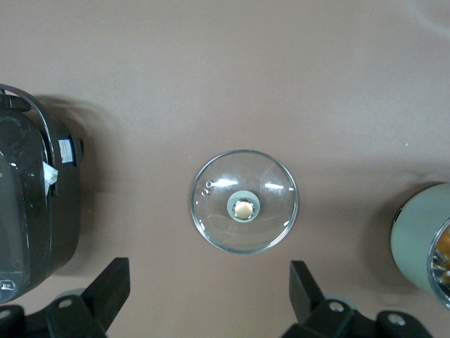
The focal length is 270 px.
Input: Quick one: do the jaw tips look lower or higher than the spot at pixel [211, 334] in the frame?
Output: In the frame, the jaw tips appear higher than the spot at pixel [211, 334].
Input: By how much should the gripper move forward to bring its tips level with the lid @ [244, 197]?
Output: I'd say 41.5 cm.
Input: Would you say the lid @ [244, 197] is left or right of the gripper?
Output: From what I can see, right.
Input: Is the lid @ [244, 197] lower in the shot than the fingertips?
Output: No.
